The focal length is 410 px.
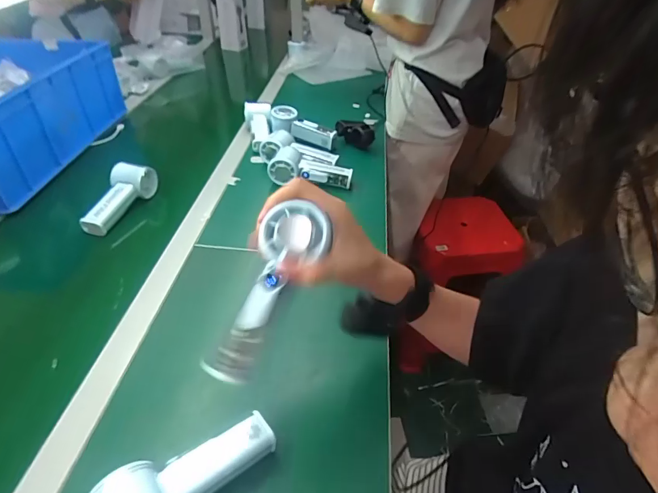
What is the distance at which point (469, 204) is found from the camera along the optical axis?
1288mm

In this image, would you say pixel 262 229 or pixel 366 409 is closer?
pixel 262 229

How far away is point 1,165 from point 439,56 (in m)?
0.87

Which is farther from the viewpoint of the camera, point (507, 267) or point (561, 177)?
point (561, 177)

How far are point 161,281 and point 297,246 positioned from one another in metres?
0.36

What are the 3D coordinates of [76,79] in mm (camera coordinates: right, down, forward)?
(-521, -345, 849)

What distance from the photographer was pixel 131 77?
1.17 m

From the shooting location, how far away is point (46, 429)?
71.7cm

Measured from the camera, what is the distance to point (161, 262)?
0.63 m

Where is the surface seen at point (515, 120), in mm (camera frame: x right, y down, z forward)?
(571, -386, 1260)

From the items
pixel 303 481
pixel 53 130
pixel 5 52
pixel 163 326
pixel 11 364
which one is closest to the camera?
pixel 303 481

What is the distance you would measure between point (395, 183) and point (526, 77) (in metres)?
0.48

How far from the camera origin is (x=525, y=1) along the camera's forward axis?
37.09 inches

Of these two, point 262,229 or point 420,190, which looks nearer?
point 262,229

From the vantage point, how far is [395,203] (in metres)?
1.10

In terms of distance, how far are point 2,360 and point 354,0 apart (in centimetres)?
96.7

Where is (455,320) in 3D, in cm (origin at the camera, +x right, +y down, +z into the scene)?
(13.3, 7.8, 43.5)

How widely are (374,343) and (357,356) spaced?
0.03 metres

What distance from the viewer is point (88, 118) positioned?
912mm

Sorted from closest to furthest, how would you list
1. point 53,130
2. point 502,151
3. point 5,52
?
1. point 53,130
2. point 5,52
3. point 502,151

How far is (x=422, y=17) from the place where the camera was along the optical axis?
840 millimetres

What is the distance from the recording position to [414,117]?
96.7cm

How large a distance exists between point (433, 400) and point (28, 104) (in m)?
1.25
